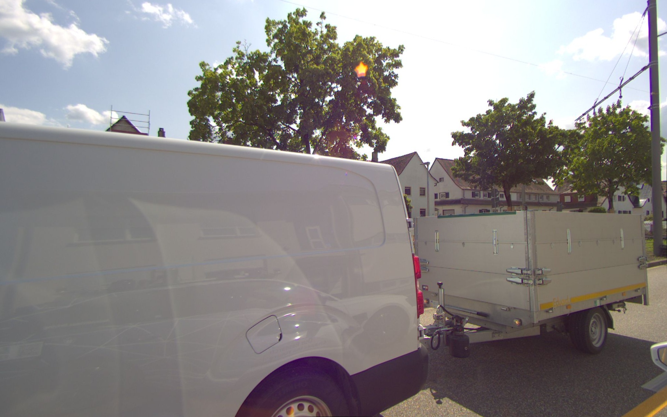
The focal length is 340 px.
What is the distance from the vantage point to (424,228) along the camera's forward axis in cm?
242

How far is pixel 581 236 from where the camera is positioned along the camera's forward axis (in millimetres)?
3663

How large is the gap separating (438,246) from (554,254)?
70.3 inches

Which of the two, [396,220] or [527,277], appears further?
[527,277]

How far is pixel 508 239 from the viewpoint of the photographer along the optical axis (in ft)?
12.7

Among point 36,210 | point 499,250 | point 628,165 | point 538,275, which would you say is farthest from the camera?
point 628,165

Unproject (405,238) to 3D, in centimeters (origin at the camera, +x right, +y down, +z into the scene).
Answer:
(46, 18, 229)

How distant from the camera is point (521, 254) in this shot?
375 cm

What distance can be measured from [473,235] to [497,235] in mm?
329

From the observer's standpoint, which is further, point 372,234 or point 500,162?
point 500,162

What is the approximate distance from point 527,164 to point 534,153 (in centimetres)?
137

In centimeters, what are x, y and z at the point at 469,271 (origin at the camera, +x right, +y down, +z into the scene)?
(168, 73, 431)

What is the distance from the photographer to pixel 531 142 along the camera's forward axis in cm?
2343

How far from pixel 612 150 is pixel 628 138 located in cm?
180

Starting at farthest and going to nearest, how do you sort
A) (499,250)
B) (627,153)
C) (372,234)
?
(627,153)
(499,250)
(372,234)

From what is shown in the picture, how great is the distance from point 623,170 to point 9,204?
134ft

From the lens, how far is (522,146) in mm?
23239

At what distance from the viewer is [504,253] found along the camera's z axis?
393 cm

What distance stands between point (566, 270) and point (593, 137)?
113ft

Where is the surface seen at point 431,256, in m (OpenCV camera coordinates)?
(0.66, 0.30, 2.38)

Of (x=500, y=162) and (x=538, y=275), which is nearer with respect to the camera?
(x=538, y=275)

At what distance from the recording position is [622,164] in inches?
1244

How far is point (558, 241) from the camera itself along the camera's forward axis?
341cm
